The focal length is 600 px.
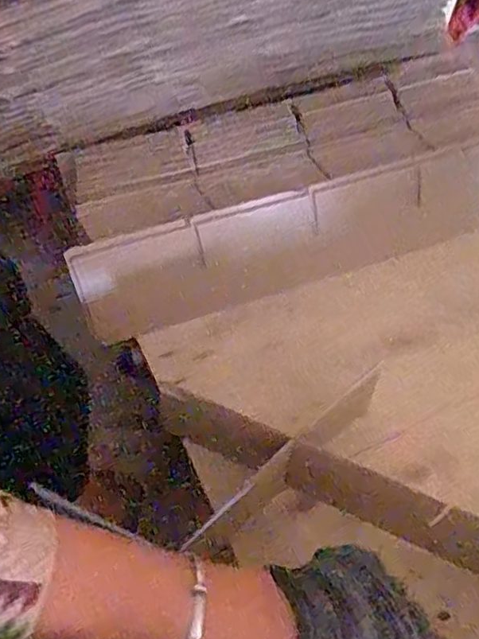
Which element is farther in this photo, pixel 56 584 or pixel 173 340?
pixel 173 340

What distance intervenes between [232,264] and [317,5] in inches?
10.45

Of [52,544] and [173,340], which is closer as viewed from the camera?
[52,544]

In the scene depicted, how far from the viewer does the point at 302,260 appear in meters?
0.657

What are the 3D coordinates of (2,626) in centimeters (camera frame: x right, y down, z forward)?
(-12.2, 15.8, 30.4)

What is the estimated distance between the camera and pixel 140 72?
589 mm

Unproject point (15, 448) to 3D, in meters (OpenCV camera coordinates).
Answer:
(-0.195, 0.112, 0.519)

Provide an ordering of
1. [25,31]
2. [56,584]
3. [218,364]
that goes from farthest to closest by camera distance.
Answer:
[218,364], [25,31], [56,584]

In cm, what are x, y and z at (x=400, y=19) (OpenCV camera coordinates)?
(17.2, -32.0, 64.3)

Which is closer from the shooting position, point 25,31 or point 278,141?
point 25,31

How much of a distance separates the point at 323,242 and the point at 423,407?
0.206 meters

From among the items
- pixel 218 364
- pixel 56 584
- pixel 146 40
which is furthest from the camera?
pixel 218 364

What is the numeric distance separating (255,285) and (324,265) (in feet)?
0.267

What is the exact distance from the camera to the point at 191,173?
2.060 ft

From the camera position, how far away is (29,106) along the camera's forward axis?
0.572m

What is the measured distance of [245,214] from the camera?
0.611m

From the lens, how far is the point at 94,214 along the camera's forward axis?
0.607m

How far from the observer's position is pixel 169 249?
1.992ft

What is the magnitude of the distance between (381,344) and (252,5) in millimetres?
359

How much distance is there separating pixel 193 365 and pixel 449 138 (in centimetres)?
36.6

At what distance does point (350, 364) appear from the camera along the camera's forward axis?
2.095 ft

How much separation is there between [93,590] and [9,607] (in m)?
0.042

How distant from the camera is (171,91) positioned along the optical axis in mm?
624
